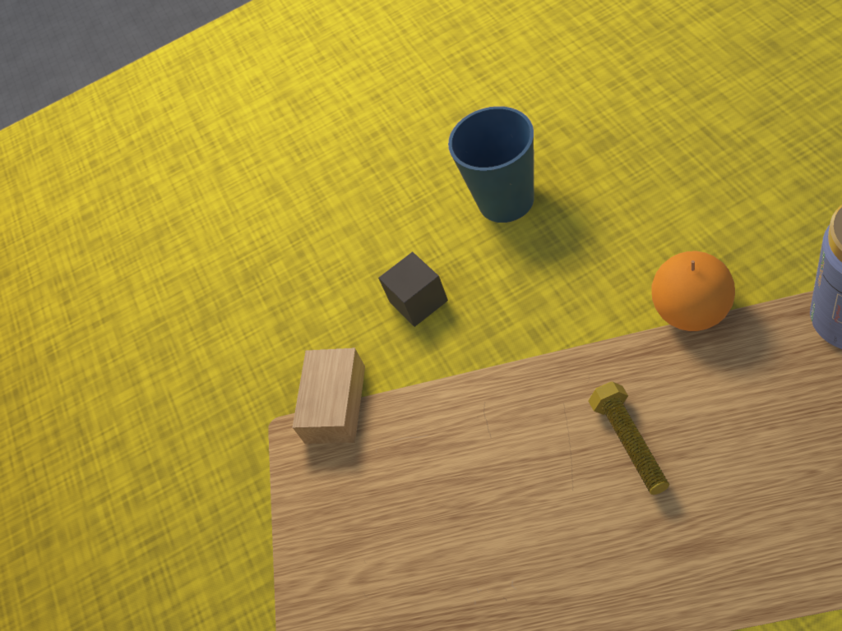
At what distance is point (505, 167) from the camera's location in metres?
0.78

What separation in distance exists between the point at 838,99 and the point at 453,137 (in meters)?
0.35

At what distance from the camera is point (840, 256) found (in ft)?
2.07

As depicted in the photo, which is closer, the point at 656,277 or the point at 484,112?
the point at 656,277

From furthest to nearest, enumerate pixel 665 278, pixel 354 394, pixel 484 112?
pixel 484 112
pixel 354 394
pixel 665 278

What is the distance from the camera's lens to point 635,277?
78.7 centimetres

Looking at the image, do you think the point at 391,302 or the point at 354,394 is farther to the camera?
the point at 391,302

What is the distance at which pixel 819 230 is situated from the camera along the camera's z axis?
771 mm

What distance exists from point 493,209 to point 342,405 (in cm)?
22.4

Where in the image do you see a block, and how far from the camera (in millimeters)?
[414,288], 786 millimeters

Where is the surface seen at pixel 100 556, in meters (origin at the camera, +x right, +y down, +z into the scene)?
(-0.257, 0.193, 0.759)

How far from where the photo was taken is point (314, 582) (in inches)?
27.74

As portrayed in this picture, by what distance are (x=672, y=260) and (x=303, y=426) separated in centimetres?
31.4

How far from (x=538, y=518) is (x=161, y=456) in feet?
1.06

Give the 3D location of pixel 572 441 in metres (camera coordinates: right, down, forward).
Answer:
(0.115, 0.096, 0.718)

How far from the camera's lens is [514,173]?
31.12 inches

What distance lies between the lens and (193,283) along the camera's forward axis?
0.90m

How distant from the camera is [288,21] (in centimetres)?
108.8
